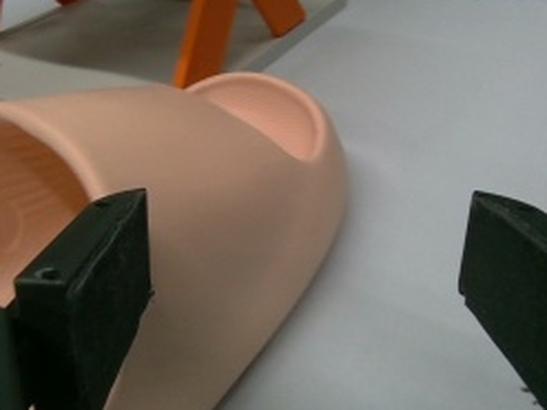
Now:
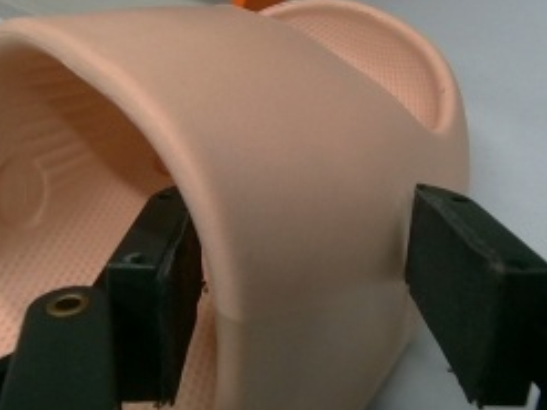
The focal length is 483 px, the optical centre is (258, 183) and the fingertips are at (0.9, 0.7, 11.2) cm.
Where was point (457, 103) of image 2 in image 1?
[330, 140]
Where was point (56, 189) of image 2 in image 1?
[29, 223]
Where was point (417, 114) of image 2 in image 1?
[293, 150]
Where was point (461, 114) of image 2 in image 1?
[337, 148]
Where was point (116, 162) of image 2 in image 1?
[74, 203]
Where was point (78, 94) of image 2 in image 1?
[43, 153]
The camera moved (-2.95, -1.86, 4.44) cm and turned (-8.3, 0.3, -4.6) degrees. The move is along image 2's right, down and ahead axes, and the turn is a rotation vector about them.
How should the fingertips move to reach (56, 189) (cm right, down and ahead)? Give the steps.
Same point in image 1: (29, 223)
Lens distortion: small
Corrected for the turn = (29, 223) rotated by (8.3, -0.3, 4.6) degrees = (26, 134)
Disparity in y = 134 - 189 = -55 px
Pixels from centre = 134 - 183 = -49 px
Depth = (focal length * move down - pixels from centre * move ahead) / disparity = (483 * (-1.86) - (-49) * 4.44) / (-55) = (-898.38 - (-217.56)) / (-55) = -680.82 / (-55) = 12.4 cm
Right of the camera = (x - centre x) * depth / focal length = (56 - 258) * 12.4 / 483 = -5.2 cm
Down from the camera = (y - centre y) * depth / focal length = (189 - 183) * 12.4 / 483 = 0.2 cm
From the fingertips = (right, down, depth) - fingertips = (-5.2, 0.2, 12.4) - (0.9, 0.7, 11.2) = (-6.1, -0.5, 1.2) cm
Between the fingers? no
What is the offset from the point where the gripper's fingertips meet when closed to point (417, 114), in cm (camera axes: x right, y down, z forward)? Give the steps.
Same point in image 1: (293, 150)
Lens distortion: small
Corrected for the turn = (293, 150) rotated by (8.3, -0.3, 4.6) degrees = (297, 82)
Disparity in x = 297 - 417 = -120 px
Pixels from centre = 297 - 258 = 39 px
Depth = (focal length * move right - pixels from centre * move ahead) / disparity = (483 * (-2.95) - 39 * 4.44) / (-120) = (-1424.85 - 173.16) / (-120) = -1598.01 / (-120) = 13.3 cm
Right of the camera = (x - centre x) * depth / focal length = (417 - 258) * 13.3 / 483 = 4.4 cm
Down from the camera = (y - centre y) * depth / focal length = (114 - 183) * 13.3 / 483 = -1.9 cm
From the fingertips = (right, down, depth) - fingertips = (4.4, -1.9, 13.3) - (0.9, 0.7, 11.2) = (3.5, -2.6, 2.1) cm
Between the fingers? no
